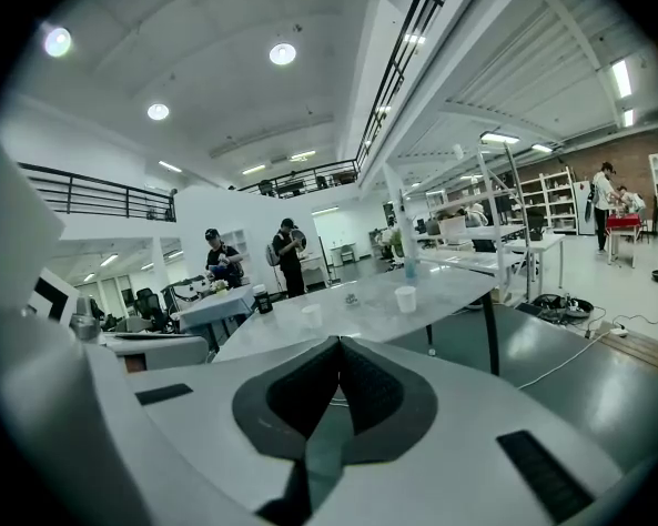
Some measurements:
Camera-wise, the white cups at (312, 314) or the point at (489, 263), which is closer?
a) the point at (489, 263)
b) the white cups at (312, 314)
b
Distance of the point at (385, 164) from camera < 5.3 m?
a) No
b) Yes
b
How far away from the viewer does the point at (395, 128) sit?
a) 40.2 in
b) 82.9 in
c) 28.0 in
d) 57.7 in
b
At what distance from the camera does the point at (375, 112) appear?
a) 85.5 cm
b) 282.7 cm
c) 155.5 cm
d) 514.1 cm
b
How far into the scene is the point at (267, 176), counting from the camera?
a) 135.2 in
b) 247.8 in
b
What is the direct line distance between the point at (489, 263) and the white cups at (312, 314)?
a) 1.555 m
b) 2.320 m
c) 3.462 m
b
